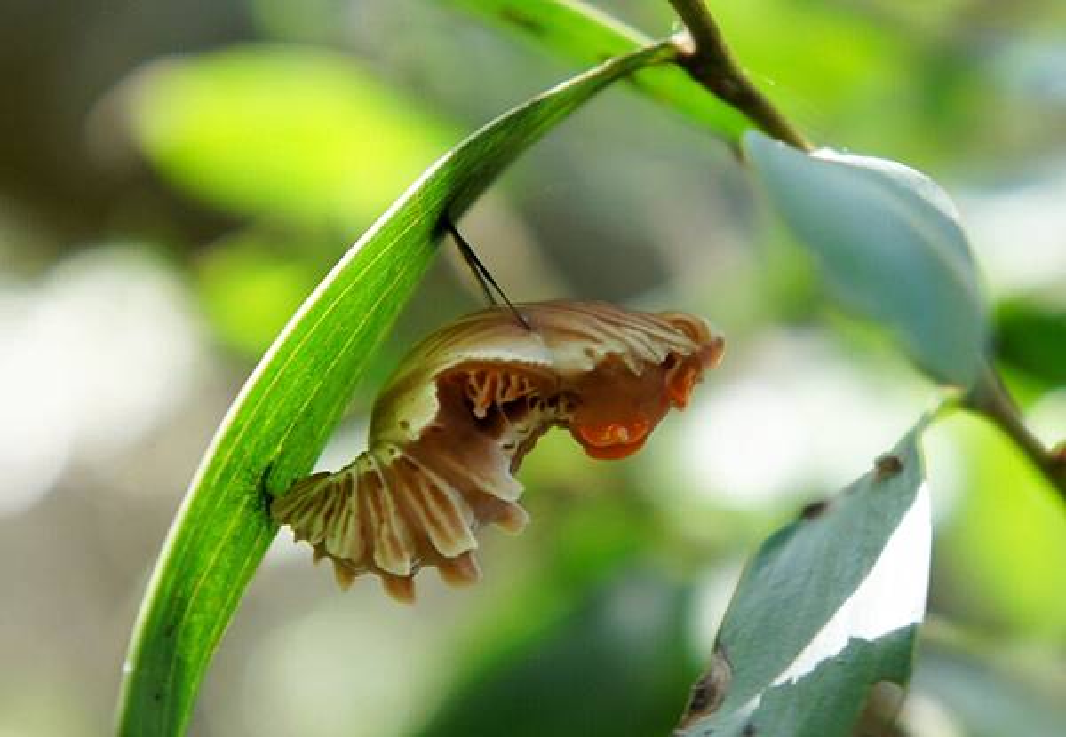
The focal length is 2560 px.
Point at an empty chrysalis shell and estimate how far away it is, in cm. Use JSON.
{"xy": [491, 428], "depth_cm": 17.8}
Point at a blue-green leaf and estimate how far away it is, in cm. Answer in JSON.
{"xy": [883, 249], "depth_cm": 15.6}
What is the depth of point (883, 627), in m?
0.166
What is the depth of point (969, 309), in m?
0.161
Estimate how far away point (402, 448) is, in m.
0.175
